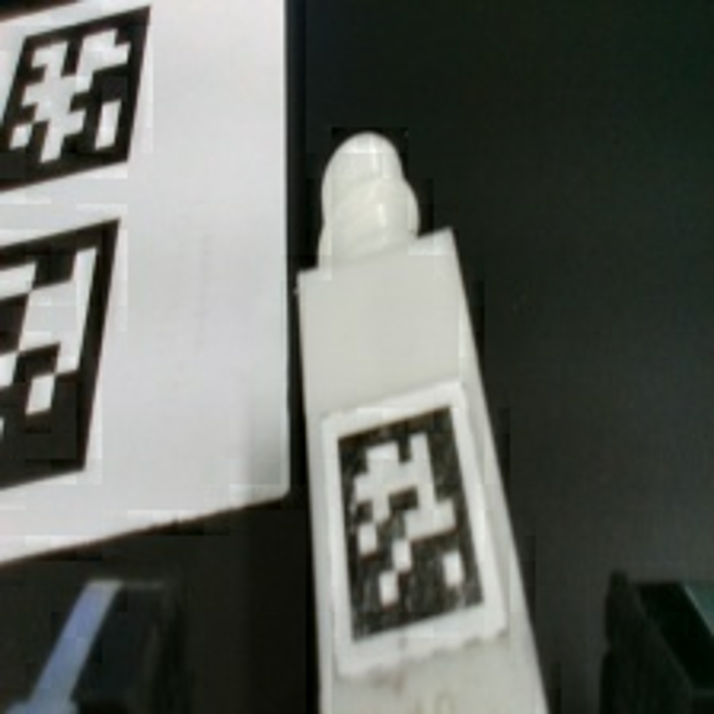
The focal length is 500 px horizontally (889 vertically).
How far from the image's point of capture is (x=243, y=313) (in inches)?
5.33

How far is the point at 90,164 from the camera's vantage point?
161mm

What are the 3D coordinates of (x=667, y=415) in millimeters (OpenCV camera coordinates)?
(70, 8, 116)

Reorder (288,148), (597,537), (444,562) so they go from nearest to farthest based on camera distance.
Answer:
(444,562)
(597,537)
(288,148)

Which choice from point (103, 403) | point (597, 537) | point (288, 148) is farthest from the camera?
point (288, 148)

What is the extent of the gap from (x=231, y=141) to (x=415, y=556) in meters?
0.11

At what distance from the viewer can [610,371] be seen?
4.78 inches

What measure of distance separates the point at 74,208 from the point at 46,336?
28mm

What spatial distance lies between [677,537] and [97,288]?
0.490 ft

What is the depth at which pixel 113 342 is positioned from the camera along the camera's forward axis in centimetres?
13.5

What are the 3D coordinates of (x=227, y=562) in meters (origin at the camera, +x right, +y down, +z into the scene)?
(-0.030, 0.026, 0.112)

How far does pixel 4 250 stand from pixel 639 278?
0.18 m

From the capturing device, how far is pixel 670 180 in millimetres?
141

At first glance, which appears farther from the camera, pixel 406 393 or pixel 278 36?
pixel 278 36

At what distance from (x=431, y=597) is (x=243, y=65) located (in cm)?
13.3

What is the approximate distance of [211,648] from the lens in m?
0.11

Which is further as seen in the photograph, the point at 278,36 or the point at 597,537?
the point at 278,36

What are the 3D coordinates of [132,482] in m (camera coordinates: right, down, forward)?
(-0.055, 0.018, 0.121)

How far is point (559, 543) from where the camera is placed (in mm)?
108

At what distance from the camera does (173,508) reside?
0.385 ft

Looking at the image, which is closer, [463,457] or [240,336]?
[463,457]

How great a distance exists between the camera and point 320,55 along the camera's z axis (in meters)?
0.17

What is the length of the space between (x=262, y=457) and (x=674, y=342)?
0.330ft
